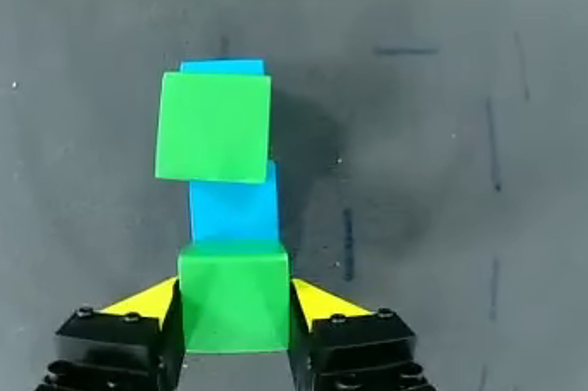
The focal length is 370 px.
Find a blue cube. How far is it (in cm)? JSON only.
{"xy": [228, 211], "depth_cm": 12.5}
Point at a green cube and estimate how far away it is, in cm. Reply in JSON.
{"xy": [212, 119], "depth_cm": 9.7}
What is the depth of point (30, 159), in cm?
15.6
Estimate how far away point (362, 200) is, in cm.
15.3
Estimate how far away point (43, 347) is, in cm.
14.9
